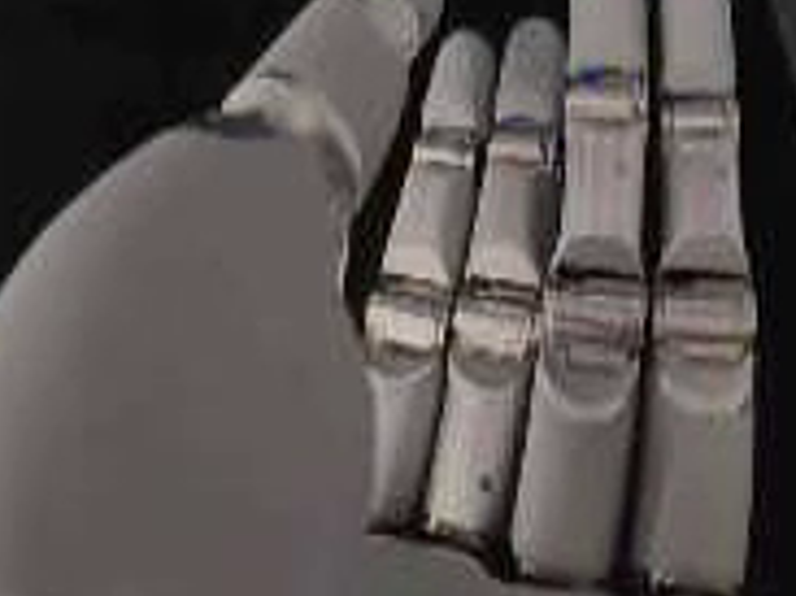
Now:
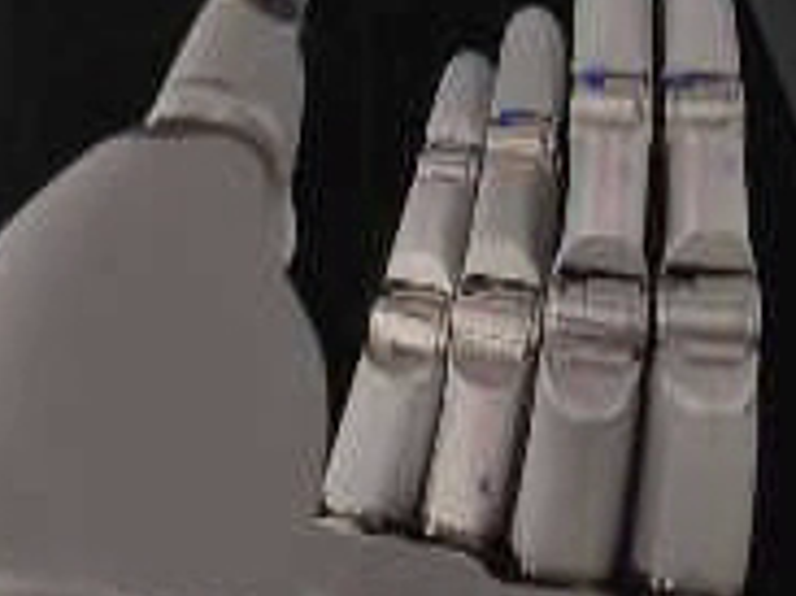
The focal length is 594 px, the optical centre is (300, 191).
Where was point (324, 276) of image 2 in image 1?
hidden
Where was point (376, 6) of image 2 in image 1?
out of view
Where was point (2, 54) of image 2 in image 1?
out of view
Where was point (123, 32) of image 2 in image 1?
out of view
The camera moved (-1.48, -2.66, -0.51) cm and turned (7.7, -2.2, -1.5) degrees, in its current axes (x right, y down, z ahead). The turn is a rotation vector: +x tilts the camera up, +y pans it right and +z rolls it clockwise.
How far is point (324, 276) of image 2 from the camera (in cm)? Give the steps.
Match in image 1: hidden, so can't triangulate
Estimated depth ~ 74.2 cm
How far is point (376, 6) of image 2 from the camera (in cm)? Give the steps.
Match in image 1: out of view, so can't triangulate
Estimated depth ~ 84.8 cm
